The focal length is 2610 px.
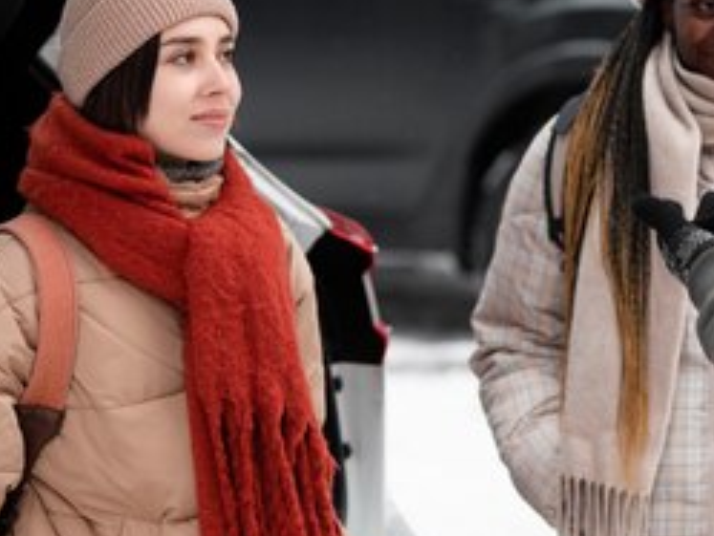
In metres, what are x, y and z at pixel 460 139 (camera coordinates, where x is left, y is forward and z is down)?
(-0.30, 7.66, -0.38)

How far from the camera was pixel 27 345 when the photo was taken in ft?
9.39

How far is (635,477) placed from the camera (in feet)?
10.8

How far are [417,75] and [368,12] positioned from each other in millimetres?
254

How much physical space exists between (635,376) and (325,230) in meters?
0.48

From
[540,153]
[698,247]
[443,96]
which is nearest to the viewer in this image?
[698,247]

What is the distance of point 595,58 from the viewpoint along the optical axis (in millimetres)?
7423

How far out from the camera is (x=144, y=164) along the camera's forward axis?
293 centimetres

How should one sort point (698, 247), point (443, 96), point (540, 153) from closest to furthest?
point (698, 247), point (540, 153), point (443, 96)

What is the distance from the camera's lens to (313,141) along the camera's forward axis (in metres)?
7.86

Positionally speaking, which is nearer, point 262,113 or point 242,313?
point 242,313

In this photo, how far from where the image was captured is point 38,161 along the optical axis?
3016 millimetres

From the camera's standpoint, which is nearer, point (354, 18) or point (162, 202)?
point (162, 202)

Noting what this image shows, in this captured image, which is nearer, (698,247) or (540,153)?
(698,247)

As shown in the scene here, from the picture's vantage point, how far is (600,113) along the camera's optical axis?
335 centimetres

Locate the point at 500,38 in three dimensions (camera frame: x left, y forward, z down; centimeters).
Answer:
(-42, 760, -67)

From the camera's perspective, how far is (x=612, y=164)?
332cm

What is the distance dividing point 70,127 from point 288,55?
4928mm

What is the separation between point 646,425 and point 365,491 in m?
0.43

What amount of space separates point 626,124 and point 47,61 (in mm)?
893

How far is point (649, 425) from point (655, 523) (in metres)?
0.12

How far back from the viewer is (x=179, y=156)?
118 inches

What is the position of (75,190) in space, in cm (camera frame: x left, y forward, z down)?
(32, 294, -9)
